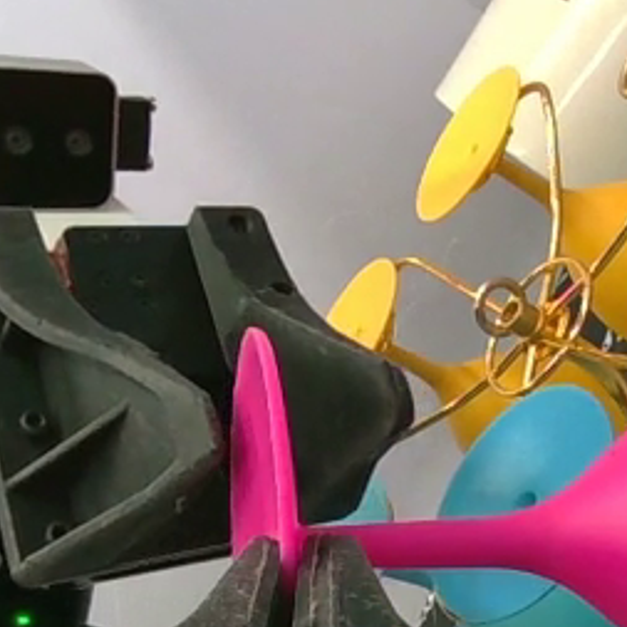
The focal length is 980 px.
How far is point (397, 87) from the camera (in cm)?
92.9
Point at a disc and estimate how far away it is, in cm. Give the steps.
Location: (472, 144)
Edge pixels: (427, 222), (514, 69)
Span in the image = sqrt((514 - 427)**2 + (222 - 69)**2) = 176 px
True span ~ 7.3 cm
Depth = focal length * true span / span in the image = 980 * 7.3 / 176 = 40.6 cm
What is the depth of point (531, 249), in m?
1.001
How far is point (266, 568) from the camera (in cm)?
12.5
